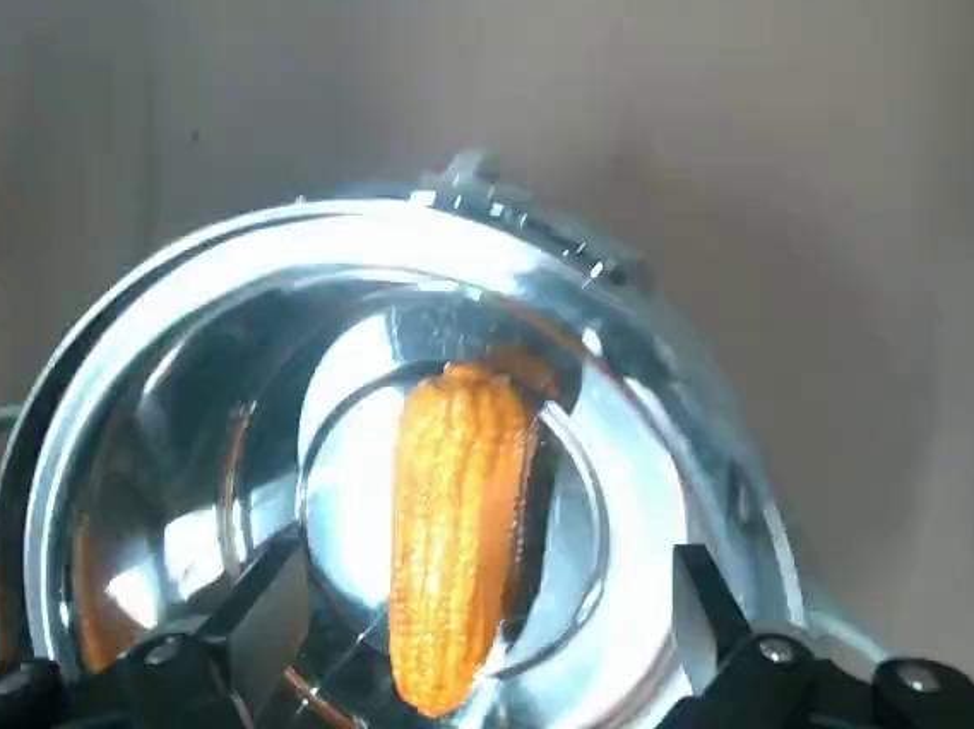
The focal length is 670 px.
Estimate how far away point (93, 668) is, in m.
0.24
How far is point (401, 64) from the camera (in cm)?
31.3
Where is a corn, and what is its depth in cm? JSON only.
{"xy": [468, 428], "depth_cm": 22.1}
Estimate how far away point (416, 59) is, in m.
0.31
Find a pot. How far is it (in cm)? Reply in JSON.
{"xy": [216, 408], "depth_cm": 26.0}
